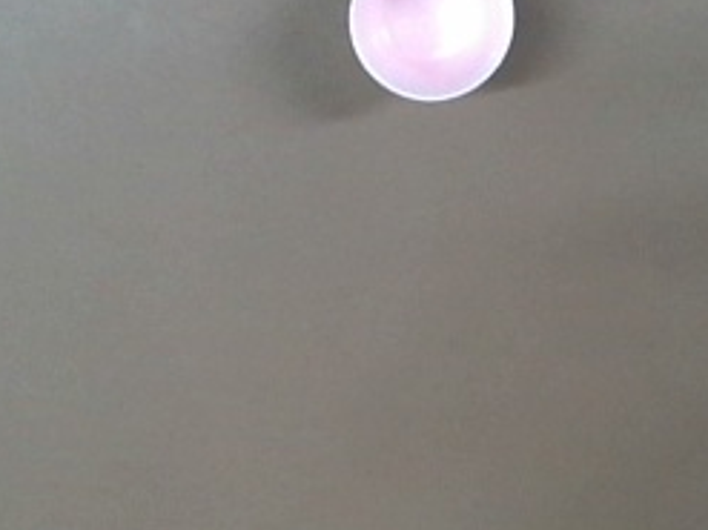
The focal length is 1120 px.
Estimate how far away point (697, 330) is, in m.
0.640
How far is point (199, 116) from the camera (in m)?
0.619
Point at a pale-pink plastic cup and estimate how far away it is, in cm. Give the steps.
Position in the image: (431, 4)
Opposite edges: (351, 18), (514, 18)
Size in pixels = 514 - 351 = 163 px
True size ~ 8.3 cm
Depth = focal length * true size / size in pixels = 1120 * 8.3 / 163 = 57.0 cm
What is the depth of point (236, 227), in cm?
63.3
